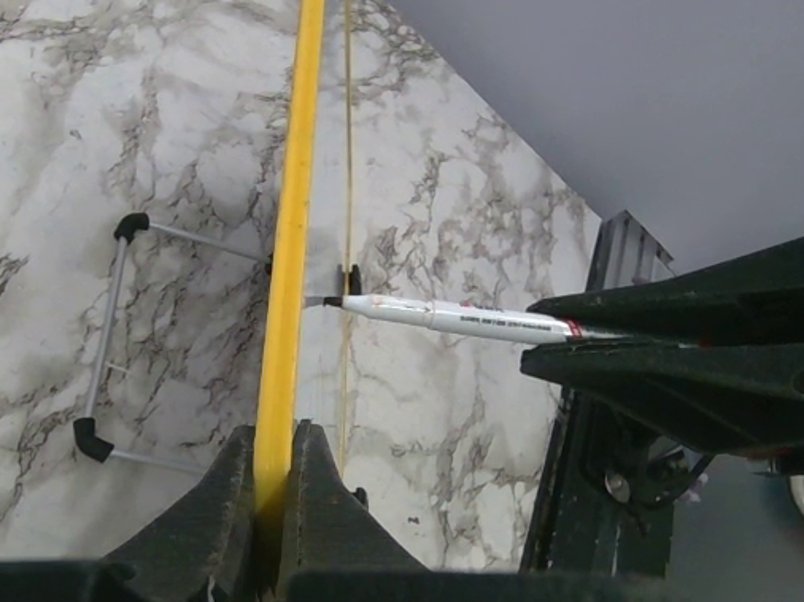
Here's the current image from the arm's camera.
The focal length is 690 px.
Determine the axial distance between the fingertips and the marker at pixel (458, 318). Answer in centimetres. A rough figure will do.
Approx. 7 centimetres.

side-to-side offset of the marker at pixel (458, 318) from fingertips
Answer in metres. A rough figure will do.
From here, 0.05 metres right.

